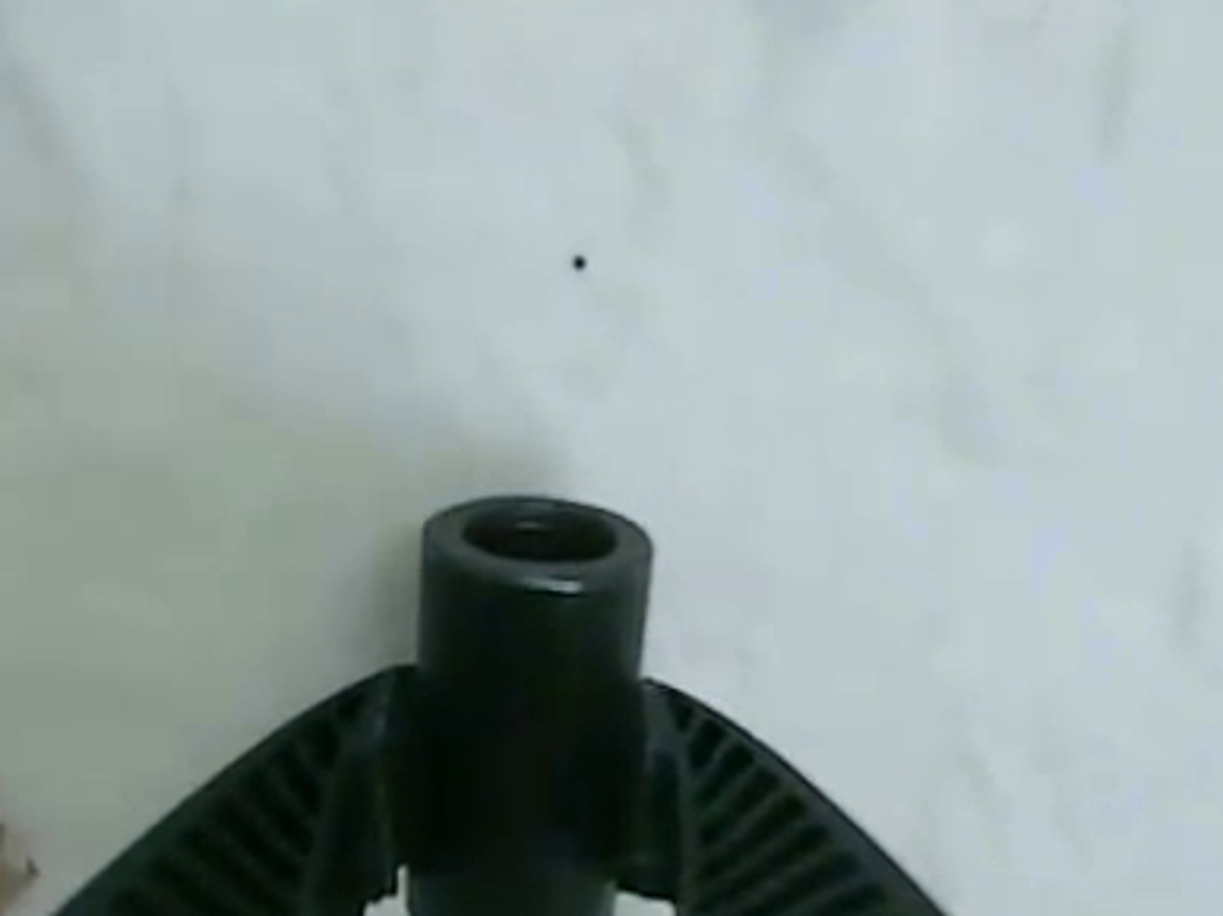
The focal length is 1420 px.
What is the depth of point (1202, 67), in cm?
11.4
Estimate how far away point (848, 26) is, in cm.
11.2
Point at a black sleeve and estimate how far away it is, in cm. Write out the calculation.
Location: (526, 680)
Edge pixels: (407, 733), (653, 728)
Apparent size = √((653 - 407)² + (733 - 728)²) = 246 px
Physical size ≈ 2.1 cm
Depth = focal length · physical size / apparent size = 1420 · 2.1 / 246 = 12.1 cm
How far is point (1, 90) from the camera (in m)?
0.112
